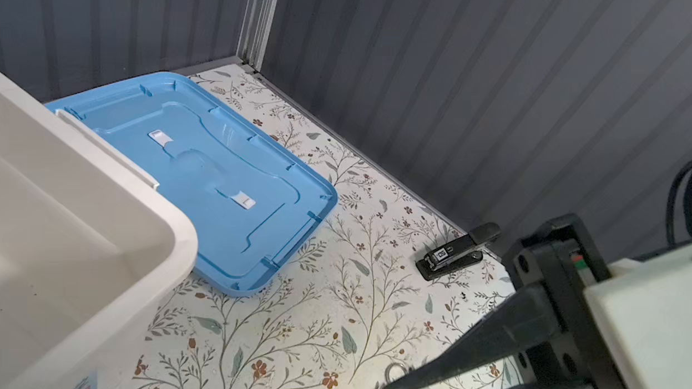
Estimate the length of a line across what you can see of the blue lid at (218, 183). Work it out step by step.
Actual size ≈ 33.7 cm
Endpoints: (114, 83), (292, 255)
Apparent size = sqrt((292 - 114)^2 + (255 - 83)^2) = 248 px
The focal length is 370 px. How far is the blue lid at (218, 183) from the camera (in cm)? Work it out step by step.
Depth = focal length * actual size / apparent size = 370 * 33.7 / 248 = 50.3 cm
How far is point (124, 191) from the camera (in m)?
0.235
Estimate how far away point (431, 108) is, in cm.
68.1
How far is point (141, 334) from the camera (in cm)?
26.4
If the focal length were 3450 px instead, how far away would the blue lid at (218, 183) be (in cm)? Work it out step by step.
Depth = focal length * actual size / apparent size = 3450 * 33.7 / 248 = 468.8 cm
